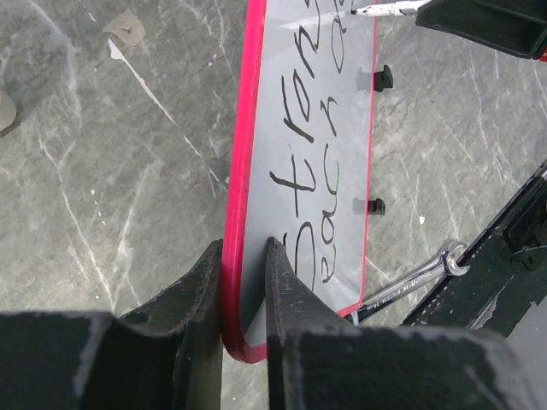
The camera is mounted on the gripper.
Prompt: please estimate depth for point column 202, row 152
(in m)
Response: Maybe 0.370 m.

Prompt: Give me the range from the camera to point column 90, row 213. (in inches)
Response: That's 13.0 in.

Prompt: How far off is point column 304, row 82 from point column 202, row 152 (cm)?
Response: Approximately 20.5 cm.

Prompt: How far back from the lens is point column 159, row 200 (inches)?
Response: 13.8 in.

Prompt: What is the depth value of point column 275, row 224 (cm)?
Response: I'd say 14.8 cm.

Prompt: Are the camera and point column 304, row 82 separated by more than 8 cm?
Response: Yes

